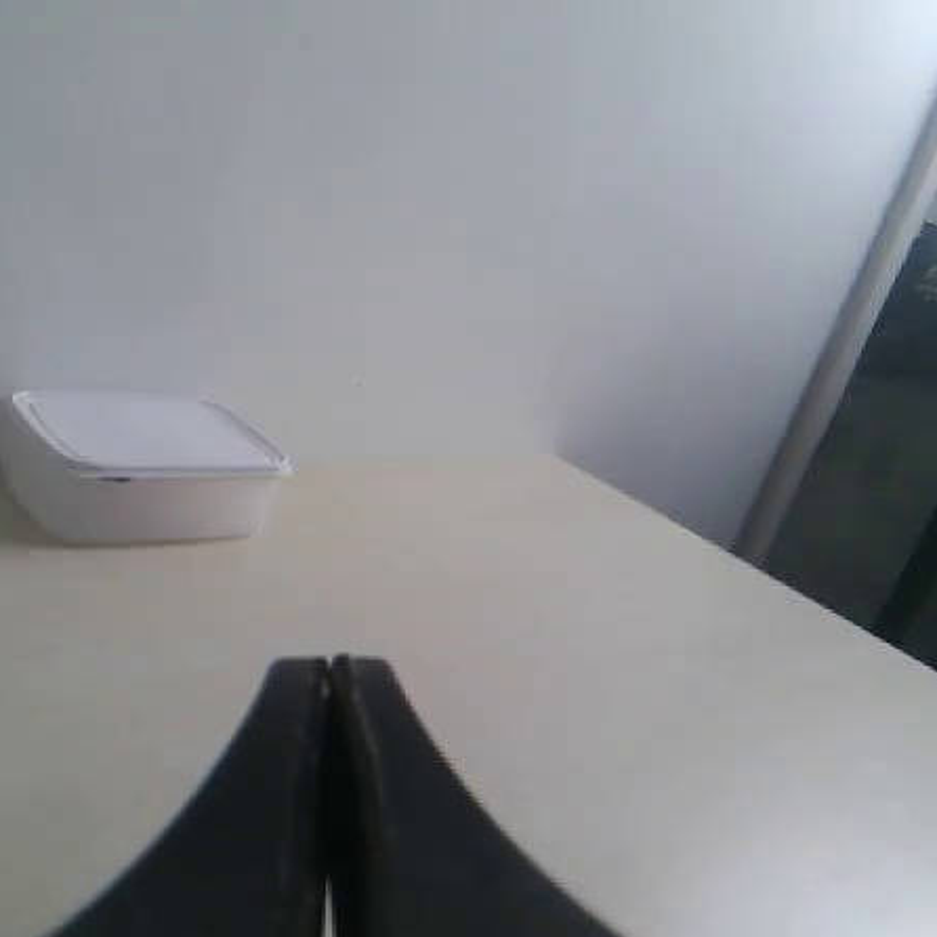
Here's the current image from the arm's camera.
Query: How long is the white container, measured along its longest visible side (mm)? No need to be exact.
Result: 202 mm
